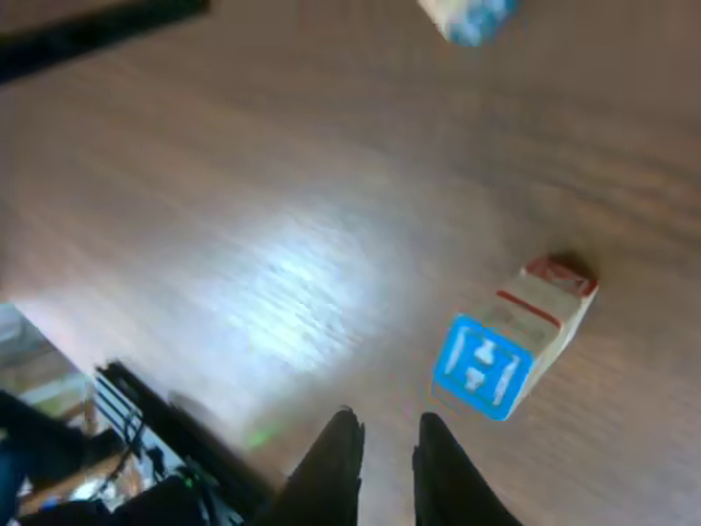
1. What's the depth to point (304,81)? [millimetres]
Somewhere near 301 mm.
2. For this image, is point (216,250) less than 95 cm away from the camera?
yes
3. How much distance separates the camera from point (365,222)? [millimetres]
It's roughly 290 mm from the lens.
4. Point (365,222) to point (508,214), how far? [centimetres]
Around 9.1 cm, point to point.
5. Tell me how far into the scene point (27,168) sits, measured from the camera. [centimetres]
It's 60.8 cm away.
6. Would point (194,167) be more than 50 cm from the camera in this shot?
no
